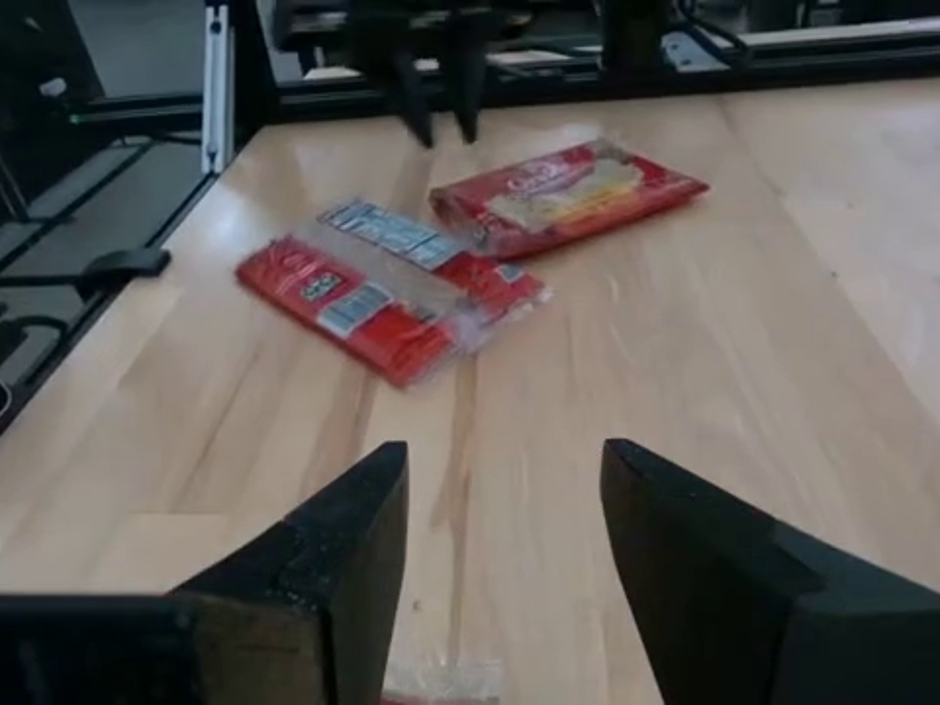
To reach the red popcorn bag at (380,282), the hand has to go left.
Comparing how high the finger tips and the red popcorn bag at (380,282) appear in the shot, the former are lower.
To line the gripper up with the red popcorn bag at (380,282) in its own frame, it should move 4.4 cm to the left and 2.8 cm down.
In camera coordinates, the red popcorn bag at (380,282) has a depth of 34.4 cm.
